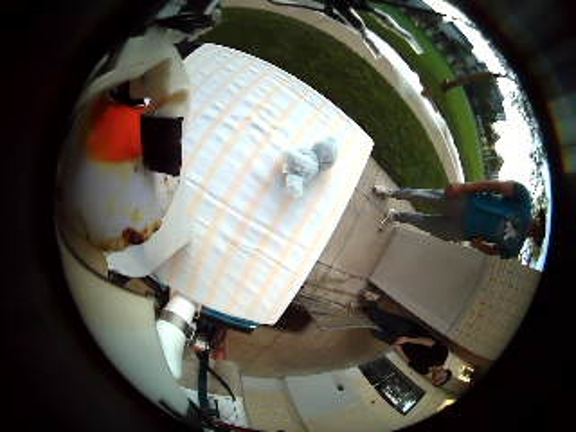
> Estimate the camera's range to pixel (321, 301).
0.842 m
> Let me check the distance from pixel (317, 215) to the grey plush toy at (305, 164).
0.155 m
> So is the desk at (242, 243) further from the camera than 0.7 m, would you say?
no
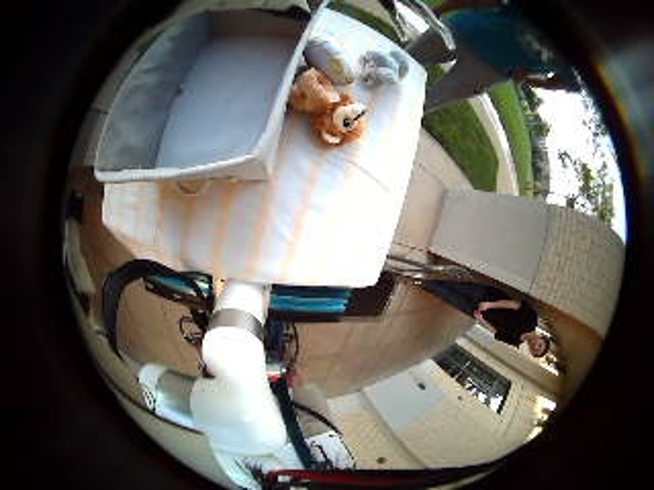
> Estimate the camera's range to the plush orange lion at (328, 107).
0.191 m
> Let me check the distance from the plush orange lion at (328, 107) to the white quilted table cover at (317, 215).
0.182 m
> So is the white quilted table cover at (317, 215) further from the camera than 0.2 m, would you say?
yes
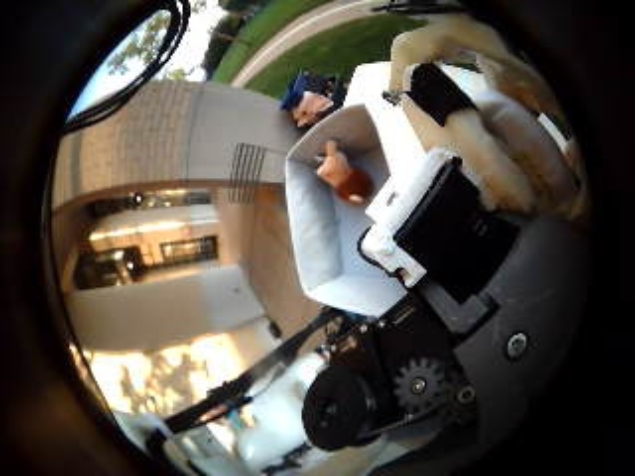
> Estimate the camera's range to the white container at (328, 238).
0.408 m
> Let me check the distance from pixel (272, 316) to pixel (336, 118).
3.393 m
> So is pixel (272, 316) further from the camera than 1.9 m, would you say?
yes
